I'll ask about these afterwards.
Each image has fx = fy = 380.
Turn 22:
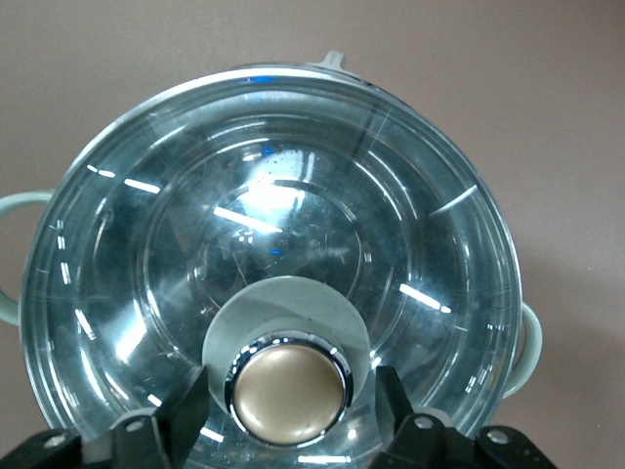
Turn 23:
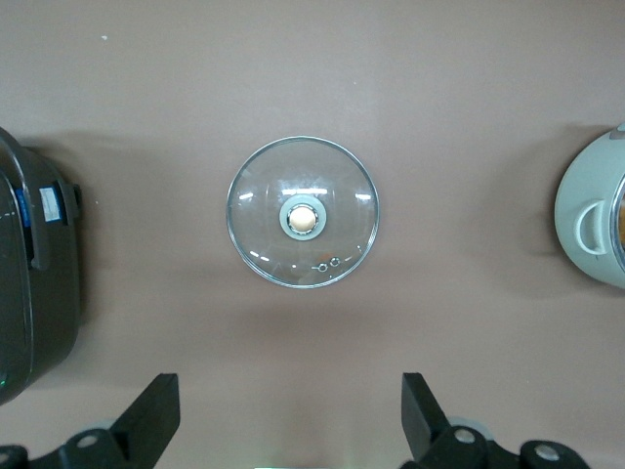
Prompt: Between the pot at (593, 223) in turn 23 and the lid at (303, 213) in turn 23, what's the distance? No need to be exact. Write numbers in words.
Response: forty centimetres

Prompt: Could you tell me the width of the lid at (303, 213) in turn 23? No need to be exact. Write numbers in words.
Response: twenty-four centimetres

